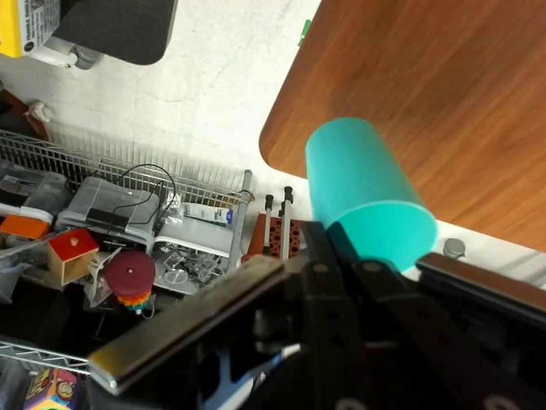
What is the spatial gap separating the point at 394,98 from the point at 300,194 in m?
1.212

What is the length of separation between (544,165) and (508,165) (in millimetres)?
20

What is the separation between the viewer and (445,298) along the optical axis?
0.142 meters

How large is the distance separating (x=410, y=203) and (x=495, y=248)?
1.615 m

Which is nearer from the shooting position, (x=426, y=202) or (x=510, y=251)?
(x=426, y=202)

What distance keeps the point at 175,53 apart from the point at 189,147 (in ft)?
1.069

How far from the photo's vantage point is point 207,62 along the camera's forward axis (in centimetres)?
108.2

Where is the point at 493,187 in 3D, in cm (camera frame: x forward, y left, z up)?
(27.6, -14.1, 1.1)

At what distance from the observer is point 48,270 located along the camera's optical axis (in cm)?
123.6

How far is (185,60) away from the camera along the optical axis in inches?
42.53

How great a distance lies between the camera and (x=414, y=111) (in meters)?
0.236

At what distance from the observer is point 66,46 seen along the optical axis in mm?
1001

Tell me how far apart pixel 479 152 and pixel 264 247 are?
3.628 ft

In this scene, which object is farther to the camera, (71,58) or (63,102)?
(63,102)

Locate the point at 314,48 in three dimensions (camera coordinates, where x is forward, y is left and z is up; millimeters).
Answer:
(217, -21, 81)

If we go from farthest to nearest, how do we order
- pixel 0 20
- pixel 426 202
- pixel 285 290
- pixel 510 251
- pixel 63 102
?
pixel 510 251, pixel 63 102, pixel 426 202, pixel 0 20, pixel 285 290

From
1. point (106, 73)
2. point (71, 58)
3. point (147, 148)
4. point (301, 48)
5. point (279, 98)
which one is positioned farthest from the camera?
point (147, 148)

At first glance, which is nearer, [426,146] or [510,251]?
[426,146]

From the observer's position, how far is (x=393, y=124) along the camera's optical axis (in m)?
0.244

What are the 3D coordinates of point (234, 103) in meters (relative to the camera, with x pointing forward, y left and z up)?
(1.174, 0.111, 0.286)

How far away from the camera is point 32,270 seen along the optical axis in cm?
123.6

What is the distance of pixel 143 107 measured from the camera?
3.953 ft

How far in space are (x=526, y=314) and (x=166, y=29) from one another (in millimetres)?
216
